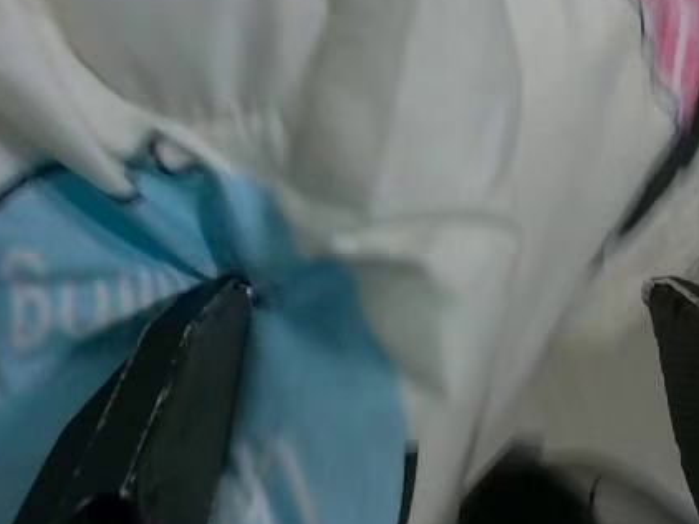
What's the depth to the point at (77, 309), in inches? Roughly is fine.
4
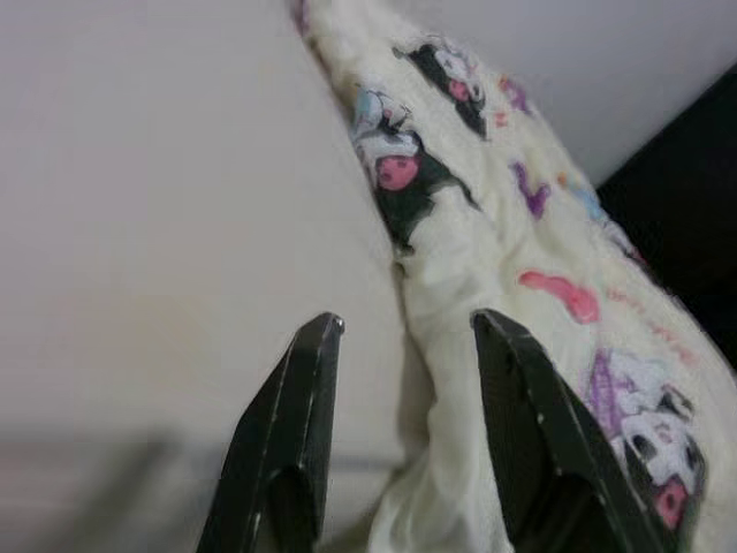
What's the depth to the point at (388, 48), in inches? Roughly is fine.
25
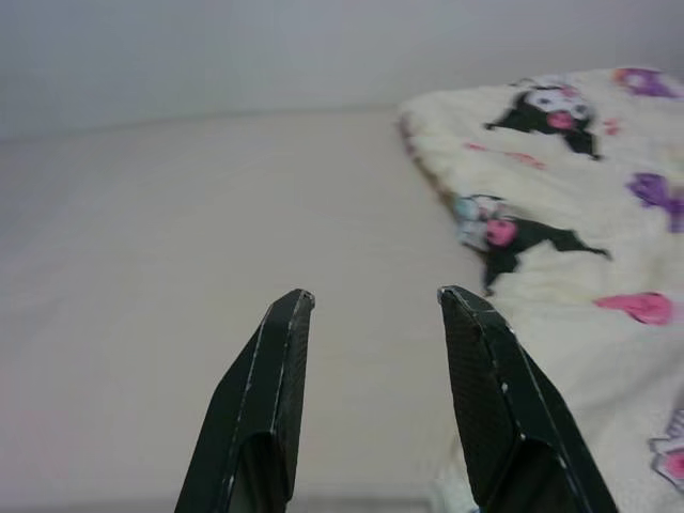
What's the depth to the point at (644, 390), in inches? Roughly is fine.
16
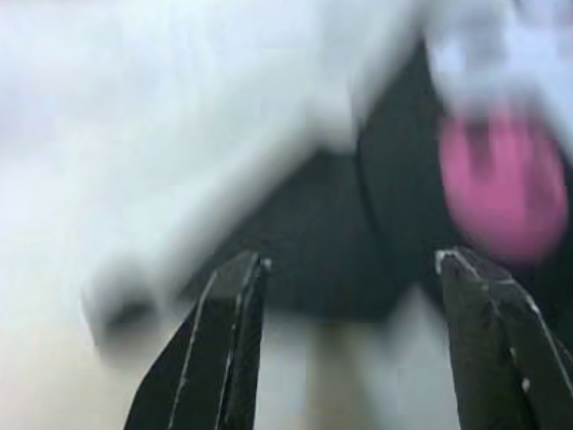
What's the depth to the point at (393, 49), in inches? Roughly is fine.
7
